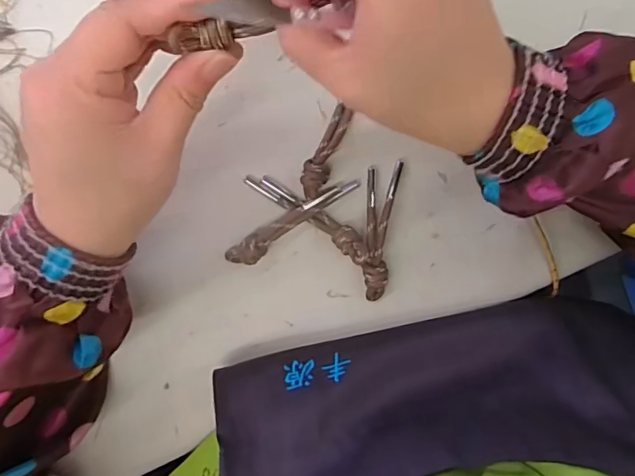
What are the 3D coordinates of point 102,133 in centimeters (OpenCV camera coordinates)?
(-8.4, -4.2, 20.6)

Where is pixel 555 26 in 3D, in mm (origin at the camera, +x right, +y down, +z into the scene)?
(149, -132, 283)

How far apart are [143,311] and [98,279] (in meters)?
0.092

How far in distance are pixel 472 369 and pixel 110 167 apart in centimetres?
21.3

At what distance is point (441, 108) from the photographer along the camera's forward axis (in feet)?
0.604

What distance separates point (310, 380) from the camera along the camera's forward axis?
11.13 inches

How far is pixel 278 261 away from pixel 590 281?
0.355 metres

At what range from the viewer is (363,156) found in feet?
0.989

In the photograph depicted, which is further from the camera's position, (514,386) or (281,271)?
(281,271)

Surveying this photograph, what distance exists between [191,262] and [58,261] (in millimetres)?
97

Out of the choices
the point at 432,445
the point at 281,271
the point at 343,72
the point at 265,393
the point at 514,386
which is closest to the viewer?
the point at 343,72

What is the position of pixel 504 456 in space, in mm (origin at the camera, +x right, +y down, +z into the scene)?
(86, 101, 219)

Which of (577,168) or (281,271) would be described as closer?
(577,168)

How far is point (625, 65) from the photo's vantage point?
7.04 inches

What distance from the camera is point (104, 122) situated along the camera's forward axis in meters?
0.205

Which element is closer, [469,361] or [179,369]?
[469,361]

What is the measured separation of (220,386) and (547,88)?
0.756 feet

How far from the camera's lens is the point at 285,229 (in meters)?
0.301

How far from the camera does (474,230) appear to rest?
298 millimetres

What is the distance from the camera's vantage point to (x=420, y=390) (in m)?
0.274

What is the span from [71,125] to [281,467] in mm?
190

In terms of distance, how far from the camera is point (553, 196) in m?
0.195

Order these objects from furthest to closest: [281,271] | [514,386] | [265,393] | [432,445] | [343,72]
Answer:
[281,271], [265,393], [514,386], [432,445], [343,72]
